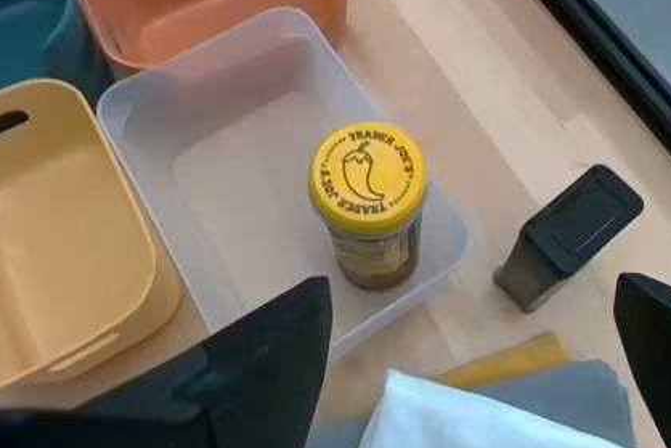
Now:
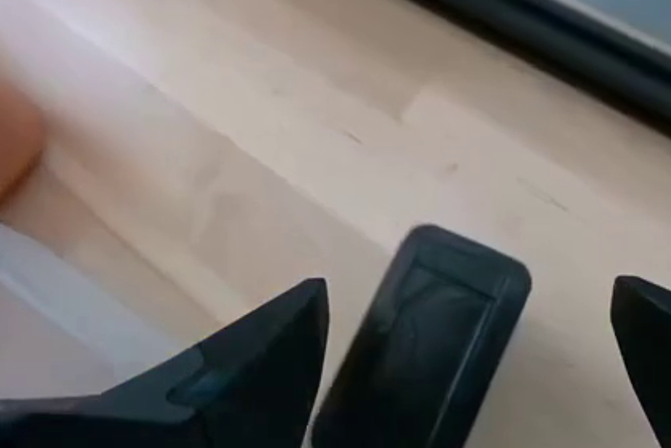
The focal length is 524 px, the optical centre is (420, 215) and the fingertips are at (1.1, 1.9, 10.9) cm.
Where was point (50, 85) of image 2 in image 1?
[358, 2]
